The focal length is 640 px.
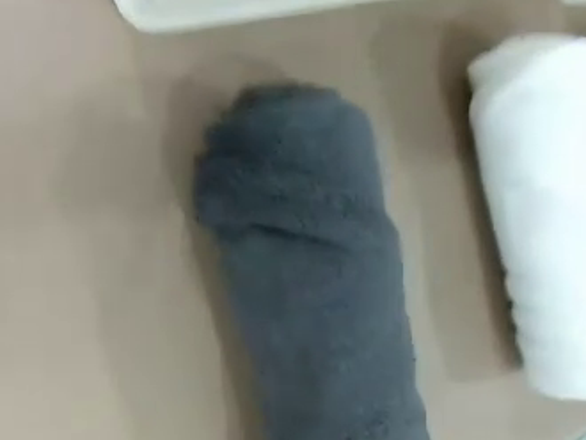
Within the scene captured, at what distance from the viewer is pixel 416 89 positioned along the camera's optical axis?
0.35m

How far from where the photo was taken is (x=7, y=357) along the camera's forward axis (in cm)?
24.5

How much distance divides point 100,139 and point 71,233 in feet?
0.14

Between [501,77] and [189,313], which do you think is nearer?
[189,313]

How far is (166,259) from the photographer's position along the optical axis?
282 mm

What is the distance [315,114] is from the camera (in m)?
0.24

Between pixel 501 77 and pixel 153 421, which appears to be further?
pixel 501 77

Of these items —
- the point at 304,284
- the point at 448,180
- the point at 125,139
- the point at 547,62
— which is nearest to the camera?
the point at 304,284

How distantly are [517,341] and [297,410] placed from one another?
19.2cm

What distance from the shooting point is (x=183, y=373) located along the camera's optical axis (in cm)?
28.5

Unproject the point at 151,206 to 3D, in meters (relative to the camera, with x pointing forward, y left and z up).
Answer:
(0.279, 0.062, 0.006)

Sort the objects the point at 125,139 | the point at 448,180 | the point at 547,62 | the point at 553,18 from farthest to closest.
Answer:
1. the point at 553,18
2. the point at 448,180
3. the point at 547,62
4. the point at 125,139

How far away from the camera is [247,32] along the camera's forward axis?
0.994 ft

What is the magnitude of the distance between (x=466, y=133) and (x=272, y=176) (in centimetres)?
18.1

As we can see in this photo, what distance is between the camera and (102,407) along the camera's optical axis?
0.872 ft

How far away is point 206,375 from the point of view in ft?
0.95

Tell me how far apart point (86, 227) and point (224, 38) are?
0.361ft

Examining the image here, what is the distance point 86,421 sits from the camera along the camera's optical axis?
26.1 centimetres

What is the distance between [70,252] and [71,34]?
0.311 feet

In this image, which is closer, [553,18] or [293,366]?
[293,366]

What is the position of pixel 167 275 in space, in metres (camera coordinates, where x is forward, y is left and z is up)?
(0.282, 0.056, -0.024)

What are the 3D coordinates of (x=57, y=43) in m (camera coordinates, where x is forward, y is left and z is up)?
(0.258, 0.099, 0.078)

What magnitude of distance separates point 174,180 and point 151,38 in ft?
0.22
